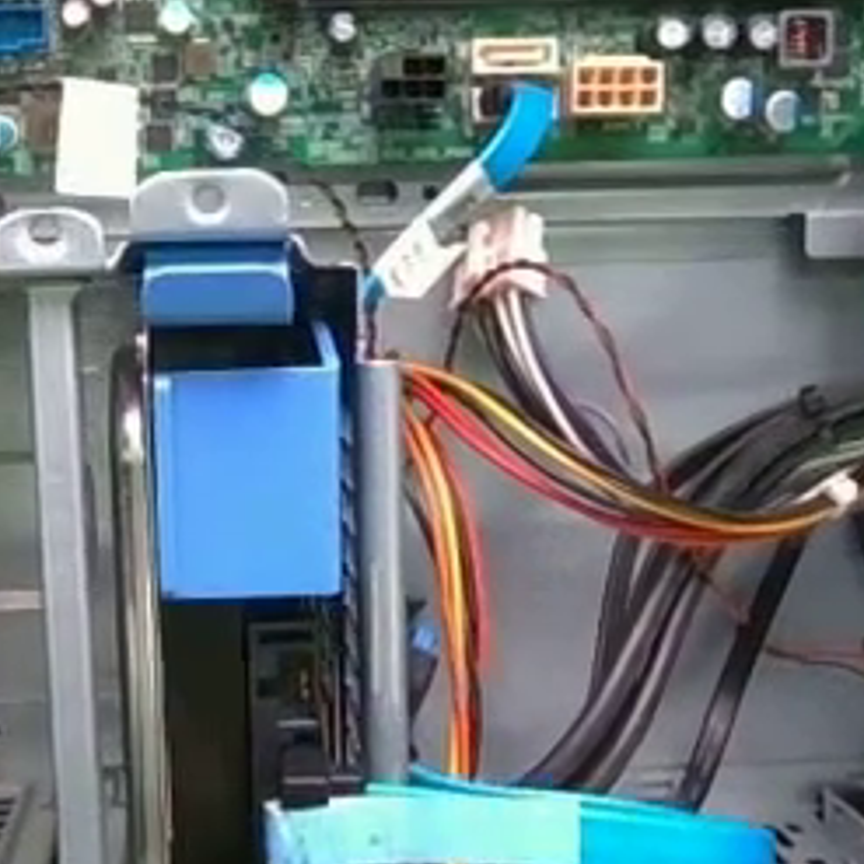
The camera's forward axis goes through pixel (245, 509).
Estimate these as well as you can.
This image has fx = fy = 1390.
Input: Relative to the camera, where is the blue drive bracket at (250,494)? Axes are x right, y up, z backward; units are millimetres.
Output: (1, 2, -158)
